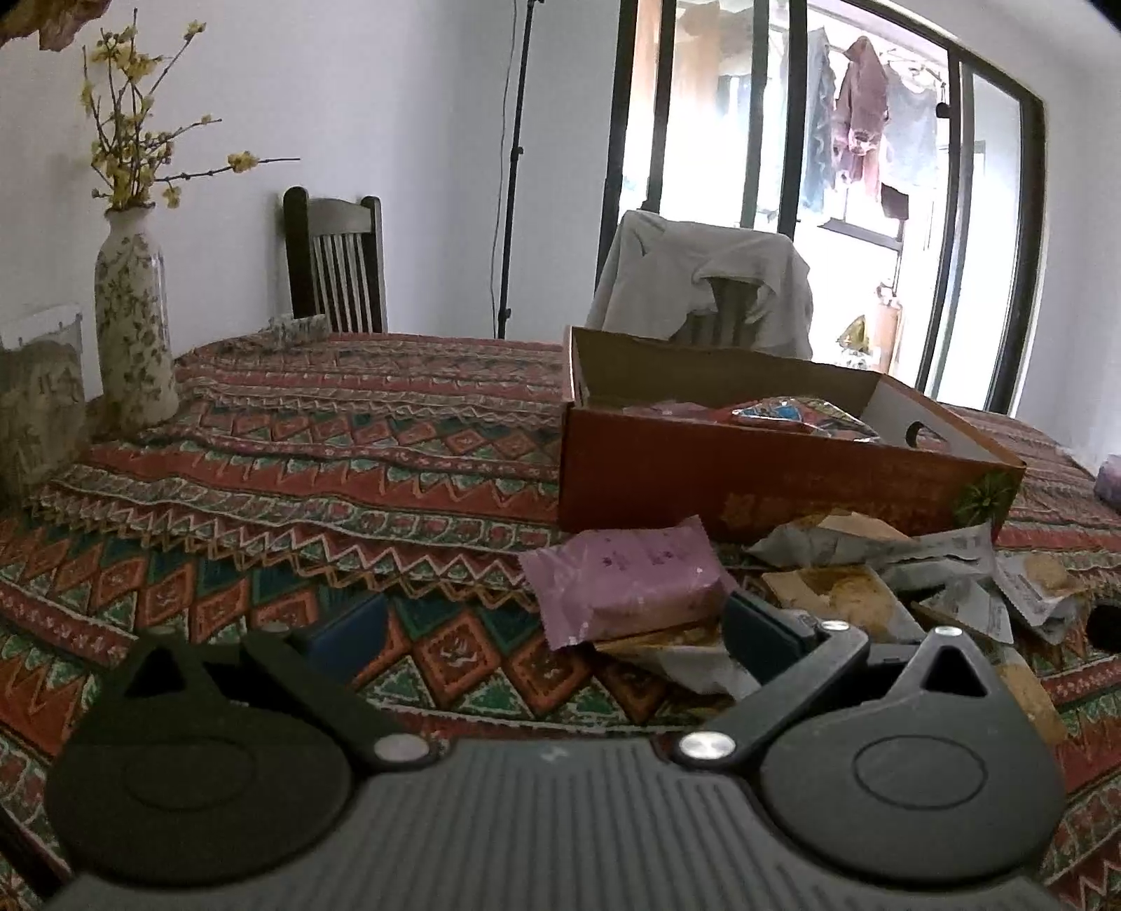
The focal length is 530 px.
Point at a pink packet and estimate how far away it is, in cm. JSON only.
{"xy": [601, 583], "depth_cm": 21.0}
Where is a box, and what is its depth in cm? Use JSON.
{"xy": [628, 469], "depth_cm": 26.1}
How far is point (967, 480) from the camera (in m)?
0.258
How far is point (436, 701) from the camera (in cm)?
17.0
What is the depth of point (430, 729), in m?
0.158
